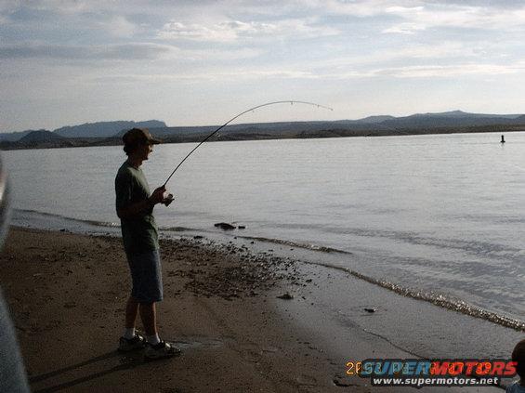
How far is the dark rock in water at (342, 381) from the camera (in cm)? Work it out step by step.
Opposite edges: (335, 375), (354, 386)
True size ~ 21.6 cm
Apparent size = sqrt((354 - 335)**2 + (386 - 375)**2) = 22 px
Focal length ~ 560 px
Distance from the camera = focal length * true size / apparent size = 560 * 21.6 / 22 = 549.8 cm
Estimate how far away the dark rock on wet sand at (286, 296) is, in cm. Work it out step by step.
Opposite edges: (276, 297), (294, 297)
True size ~ 26.6 cm
Apparent size = 294 - 276 = 18 px
Distance from the camera = focal length * true size / apparent size = 560 * 26.6 / 18 = 827.6 cm
